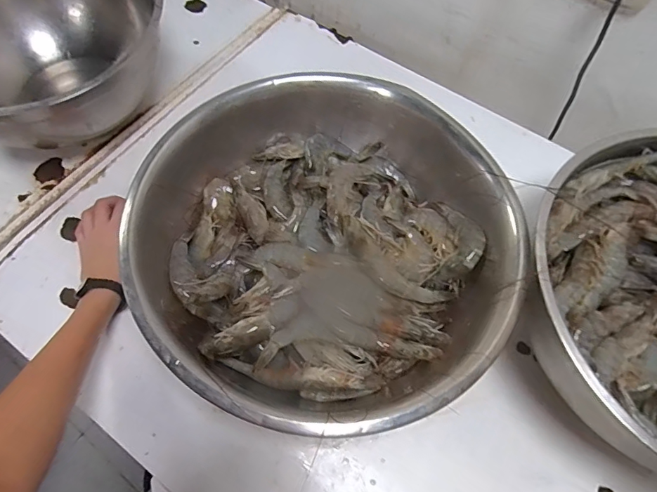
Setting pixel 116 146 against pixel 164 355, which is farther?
pixel 116 146

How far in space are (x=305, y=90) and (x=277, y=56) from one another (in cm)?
24.0

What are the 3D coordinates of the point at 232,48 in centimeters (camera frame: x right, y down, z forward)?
(-16.0, -32.6, 73.9)

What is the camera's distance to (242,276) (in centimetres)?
45.9

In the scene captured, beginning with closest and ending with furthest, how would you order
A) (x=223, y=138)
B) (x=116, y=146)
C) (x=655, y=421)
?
(x=655, y=421) → (x=223, y=138) → (x=116, y=146)

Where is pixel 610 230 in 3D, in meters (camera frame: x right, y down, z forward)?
(0.273, -0.015, 0.473)

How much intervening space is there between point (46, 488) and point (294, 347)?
117.1 centimetres

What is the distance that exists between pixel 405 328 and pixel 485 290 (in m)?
0.083

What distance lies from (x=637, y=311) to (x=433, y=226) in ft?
0.649

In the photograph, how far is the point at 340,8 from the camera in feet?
2.795

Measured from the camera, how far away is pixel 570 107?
67.8cm

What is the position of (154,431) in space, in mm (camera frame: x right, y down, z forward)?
(-187, 199, 468)

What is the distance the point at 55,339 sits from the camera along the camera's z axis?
0.422m

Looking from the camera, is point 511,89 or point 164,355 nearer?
point 164,355

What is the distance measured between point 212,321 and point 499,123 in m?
0.499

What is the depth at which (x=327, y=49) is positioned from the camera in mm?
735

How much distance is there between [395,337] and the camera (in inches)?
17.13

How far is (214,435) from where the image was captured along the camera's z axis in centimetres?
46.3

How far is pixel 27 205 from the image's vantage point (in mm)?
575

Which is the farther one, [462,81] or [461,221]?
[462,81]

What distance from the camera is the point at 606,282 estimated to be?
453 millimetres

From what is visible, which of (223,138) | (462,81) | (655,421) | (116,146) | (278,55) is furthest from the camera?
(462,81)

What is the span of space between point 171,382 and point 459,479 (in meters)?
0.313
